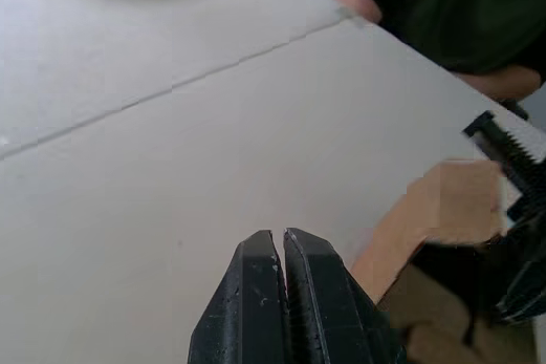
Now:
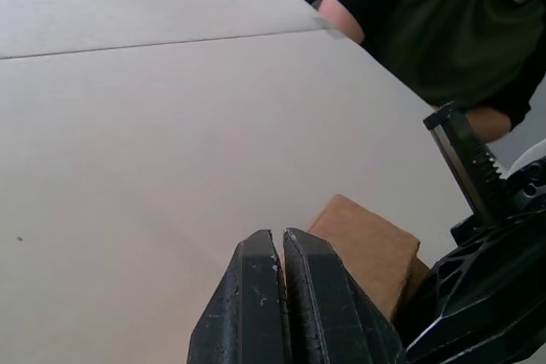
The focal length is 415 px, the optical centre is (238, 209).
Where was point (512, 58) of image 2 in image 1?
[537, 13]
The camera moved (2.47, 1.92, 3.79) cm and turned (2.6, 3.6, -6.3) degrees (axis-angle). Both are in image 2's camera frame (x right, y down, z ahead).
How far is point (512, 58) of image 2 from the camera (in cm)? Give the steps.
Same point in image 1: (537, 13)
Lens distortion: too large to triangulate
Estimated depth ≈ 82.5 cm
